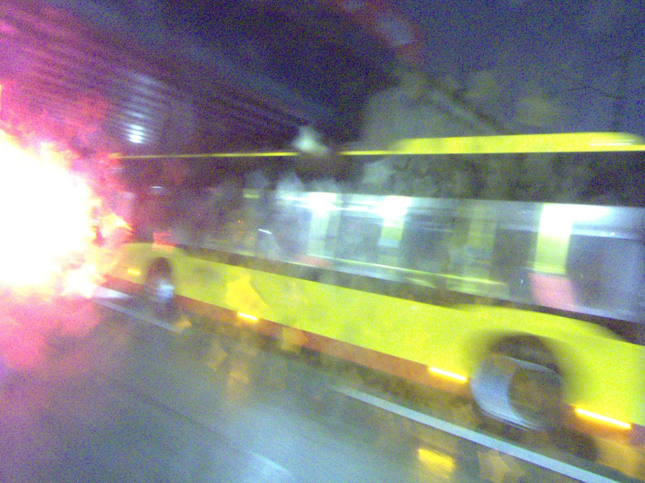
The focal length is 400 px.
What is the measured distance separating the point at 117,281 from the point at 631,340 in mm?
8010

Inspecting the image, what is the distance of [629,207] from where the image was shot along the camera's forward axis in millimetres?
3353

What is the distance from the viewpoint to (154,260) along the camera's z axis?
7.22 meters

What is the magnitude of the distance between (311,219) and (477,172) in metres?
4.67

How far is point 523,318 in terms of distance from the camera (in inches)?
146

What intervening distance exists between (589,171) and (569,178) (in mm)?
167

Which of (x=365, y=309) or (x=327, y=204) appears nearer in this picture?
(x=365, y=309)

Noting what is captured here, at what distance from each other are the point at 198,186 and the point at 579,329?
557 cm

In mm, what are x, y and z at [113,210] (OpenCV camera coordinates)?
(-4173, -592, 8236)

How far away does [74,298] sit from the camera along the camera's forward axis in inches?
323

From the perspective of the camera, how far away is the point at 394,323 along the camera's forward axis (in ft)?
14.7

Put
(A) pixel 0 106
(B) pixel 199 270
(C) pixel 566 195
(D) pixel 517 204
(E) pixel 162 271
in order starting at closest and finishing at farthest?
(C) pixel 566 195 < (D) pixel 517 204 < (B) pixel 199 270 < (E) pixel 162 271 < (A) pixel 0 106

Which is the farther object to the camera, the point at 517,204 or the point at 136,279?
the point at 136,279

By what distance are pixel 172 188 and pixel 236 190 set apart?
1.66 metres

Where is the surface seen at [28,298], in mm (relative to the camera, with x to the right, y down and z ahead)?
(-5377, 1010, 7597)

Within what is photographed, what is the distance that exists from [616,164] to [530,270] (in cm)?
115

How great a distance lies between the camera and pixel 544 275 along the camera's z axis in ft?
12.2

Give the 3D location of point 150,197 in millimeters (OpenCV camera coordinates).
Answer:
(-3148, -784, 7517)

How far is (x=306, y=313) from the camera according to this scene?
5.21 metres

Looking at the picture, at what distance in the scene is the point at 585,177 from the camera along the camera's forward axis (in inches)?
141

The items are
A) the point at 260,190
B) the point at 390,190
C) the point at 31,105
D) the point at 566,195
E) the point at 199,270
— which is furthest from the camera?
the point at 31,105

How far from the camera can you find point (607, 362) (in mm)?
3300
